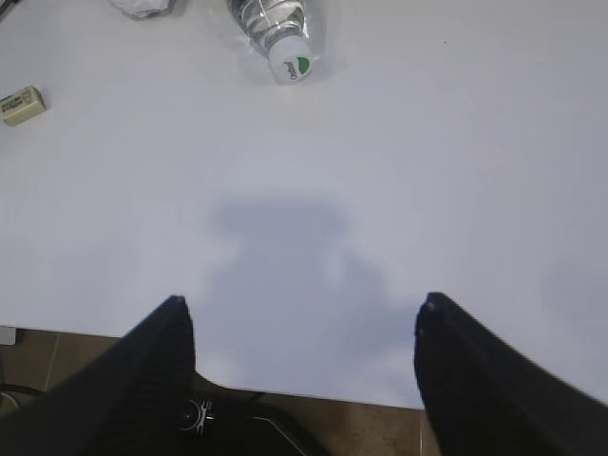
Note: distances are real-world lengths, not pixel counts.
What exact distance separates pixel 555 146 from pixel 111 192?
1.096ft

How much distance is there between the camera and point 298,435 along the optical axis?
35.26 inches

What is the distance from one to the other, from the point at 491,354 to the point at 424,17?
362mm

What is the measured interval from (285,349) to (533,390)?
0.251 metres

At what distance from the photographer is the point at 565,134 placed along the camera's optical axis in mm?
341

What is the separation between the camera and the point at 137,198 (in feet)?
1.186

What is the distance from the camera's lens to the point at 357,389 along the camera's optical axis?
0.300m

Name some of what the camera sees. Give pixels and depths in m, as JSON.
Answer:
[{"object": "bottle cap", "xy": [290, 62], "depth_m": 0.348}]

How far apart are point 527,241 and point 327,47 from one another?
217 millimetres

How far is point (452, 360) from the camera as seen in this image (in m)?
0.094

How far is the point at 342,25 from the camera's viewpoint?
396 millimetres

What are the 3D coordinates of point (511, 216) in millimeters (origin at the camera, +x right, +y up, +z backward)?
(143, -4, -325)

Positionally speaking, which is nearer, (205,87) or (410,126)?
(410,126)

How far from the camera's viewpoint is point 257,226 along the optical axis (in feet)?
1.125

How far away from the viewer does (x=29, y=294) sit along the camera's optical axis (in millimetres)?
345

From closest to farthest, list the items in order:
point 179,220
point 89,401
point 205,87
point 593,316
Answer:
point 89,401
point 593,316
point 179,220
point 205,87

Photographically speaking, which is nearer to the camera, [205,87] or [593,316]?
[593,316]

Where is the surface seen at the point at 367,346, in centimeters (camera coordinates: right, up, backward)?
(4.1, -8.9, -30.7)
